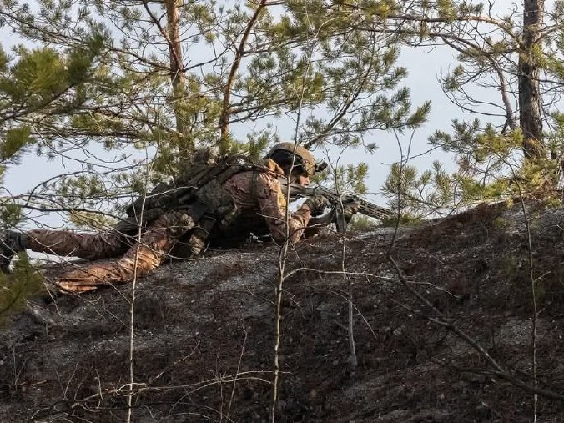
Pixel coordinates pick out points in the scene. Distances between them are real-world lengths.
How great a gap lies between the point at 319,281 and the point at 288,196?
10.0ft

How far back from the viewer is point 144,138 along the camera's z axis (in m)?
8.85

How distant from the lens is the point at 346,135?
11.5 metres

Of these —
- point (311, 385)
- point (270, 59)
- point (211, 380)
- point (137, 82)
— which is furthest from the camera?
point (270, 59)

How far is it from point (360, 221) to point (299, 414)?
4564mm

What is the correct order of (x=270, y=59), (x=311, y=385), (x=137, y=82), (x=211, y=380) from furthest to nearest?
1. (x=270, y=59)
2. (x=137, y=82)
3. (x=311, y=385)
4. (x=211, y=380)

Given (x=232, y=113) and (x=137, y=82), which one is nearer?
(x=137, y=82)

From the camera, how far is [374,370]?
6.84 metres

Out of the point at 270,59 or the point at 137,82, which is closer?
the point at 137,82

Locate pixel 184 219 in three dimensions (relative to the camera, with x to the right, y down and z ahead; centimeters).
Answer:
(-109, 8, 951)

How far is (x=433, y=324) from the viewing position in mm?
7212

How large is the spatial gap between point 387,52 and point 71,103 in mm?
7377

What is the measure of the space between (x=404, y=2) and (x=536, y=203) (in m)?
3.65

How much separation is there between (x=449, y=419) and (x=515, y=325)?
1.31 metres

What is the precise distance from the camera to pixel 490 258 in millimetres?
8079

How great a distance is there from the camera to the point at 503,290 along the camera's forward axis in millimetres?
7357

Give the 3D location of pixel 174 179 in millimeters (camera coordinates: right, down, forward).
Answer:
(-1202, -356, 9554)

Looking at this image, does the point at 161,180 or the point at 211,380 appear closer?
the point at 211,380

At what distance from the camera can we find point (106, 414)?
22.5 feet

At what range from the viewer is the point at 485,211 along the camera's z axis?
926 centimetres

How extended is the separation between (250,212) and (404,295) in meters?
2.60

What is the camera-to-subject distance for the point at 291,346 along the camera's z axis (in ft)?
25.0

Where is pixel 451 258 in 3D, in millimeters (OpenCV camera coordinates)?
(1697, 467, 8481)
